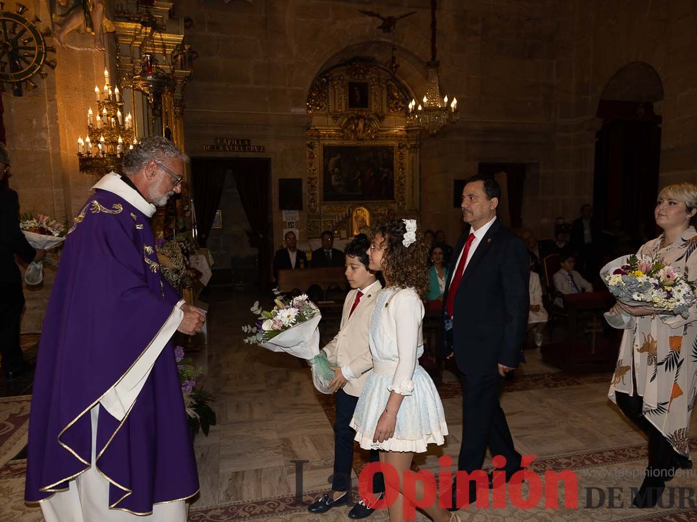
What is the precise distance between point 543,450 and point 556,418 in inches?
27.3

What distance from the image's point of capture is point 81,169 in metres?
5.51

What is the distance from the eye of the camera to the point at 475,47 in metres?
12.5

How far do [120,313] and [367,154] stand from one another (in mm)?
12413

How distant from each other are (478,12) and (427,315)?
32.2 ft

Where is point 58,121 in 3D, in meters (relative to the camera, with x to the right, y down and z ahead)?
(-3.72, -1.80, 6.57)

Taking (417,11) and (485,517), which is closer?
(485,517)

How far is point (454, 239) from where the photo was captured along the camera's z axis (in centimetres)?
1313

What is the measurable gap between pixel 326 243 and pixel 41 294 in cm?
452

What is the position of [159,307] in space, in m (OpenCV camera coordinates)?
(-0.85, 0.21, 2.30)

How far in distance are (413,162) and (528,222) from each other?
3.59 meters

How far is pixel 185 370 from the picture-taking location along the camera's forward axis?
4041mm

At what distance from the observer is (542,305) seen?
6.75m

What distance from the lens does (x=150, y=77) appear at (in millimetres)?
6104

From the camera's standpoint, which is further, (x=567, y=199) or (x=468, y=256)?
(x=567, y=199)

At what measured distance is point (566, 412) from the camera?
4656 mm

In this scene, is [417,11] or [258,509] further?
[417,11]

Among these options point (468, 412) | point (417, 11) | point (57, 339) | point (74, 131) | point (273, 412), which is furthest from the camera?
point (417, 11)

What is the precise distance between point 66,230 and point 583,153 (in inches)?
460

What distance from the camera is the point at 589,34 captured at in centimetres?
1208

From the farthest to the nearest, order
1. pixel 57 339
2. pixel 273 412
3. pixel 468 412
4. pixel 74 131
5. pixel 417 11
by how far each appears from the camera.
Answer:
pixel 417 11 → pixel 74 131 → pixel 273 412 → pixel 468 412 → pixel 57 339

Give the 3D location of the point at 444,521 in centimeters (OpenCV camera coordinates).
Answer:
(49, 133, 257)

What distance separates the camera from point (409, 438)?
242 centimetres
